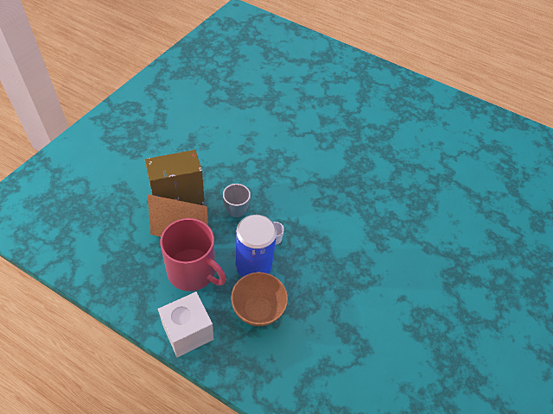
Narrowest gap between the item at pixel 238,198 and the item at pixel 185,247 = 86 mm
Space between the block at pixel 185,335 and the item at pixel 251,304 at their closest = 43 mm
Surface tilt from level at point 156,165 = 0 deg
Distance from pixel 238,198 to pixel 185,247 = 149 mm
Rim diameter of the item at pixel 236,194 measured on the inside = 47 mm
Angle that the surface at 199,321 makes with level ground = 0 deg
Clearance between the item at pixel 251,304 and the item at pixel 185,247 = 17 mm
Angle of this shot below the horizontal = 54 deg
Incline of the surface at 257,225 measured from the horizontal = 0 deg
